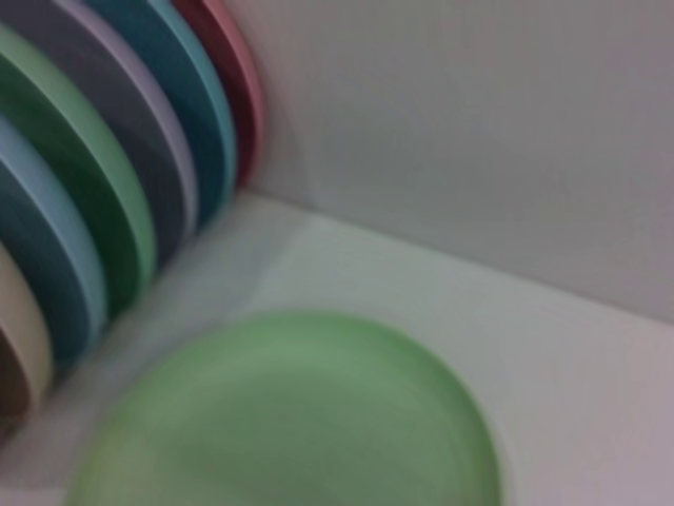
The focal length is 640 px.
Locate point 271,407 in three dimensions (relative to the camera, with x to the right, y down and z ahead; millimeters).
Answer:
(-40, 85, 354)

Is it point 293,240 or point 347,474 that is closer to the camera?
point 347,474

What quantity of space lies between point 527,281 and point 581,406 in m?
0.09

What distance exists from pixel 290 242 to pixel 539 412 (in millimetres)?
200

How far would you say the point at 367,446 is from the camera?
1.094 feet

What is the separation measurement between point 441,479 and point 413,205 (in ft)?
0.54

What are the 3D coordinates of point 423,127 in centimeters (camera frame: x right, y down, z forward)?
(4.4, -7.1, 35.3)

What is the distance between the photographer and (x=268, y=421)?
1.144ft

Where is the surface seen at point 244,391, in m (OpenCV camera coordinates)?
(-0.056, 0.078, 0.363)

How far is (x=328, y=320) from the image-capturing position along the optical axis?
38.4 cm

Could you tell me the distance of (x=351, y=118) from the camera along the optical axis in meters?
0.37

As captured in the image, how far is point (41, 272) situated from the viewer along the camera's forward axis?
0.28 m

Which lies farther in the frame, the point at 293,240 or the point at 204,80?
the point at 293,240

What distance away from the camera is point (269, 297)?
41.9 cm

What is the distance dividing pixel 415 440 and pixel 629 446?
0.351 ft

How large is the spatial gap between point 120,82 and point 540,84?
0.20 meters

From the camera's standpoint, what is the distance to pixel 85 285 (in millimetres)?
278

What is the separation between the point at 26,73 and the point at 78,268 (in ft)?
0.28

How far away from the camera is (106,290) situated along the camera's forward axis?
1.078ft

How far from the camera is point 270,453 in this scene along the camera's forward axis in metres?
0.34
